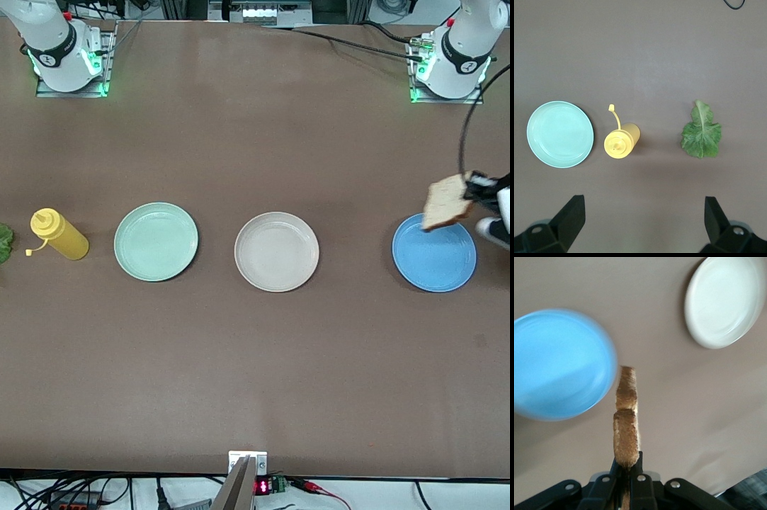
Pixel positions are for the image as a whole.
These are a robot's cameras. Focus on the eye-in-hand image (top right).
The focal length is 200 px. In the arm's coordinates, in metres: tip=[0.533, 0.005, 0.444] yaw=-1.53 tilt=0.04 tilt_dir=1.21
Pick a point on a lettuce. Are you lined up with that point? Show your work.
Lettuce: at (700, 133)
Where the gripper would land: (660, 132)
Offset right in the image ≈ 0.117 m
Offset up in the image ≈ -0.004 m
Image right, in the arm's axes = (cos(yaw), sin(yaw)) = (cos(-1.53), sin(-1.53)) = (0.041, -0.999)
Image up, in the arm's axes = (-sin(yaw), cos(yaw)) = (0.999, 0.041)
Move = offset right · image right + offset up · image up = 0.117 · (0.041, -0.999) + (-0.004) · (0.999, 0.041) = (0.001, -0.117) m
New position = tip + move = (0.533, 0.005) + (0.001, -0.117) = (0.534, -0.112) m
Distance to move = √(0.001² + (-0.117)²) = 0.117 m
Lined up (within 0.02 m)? 0.117 ≥ 0.02, so no
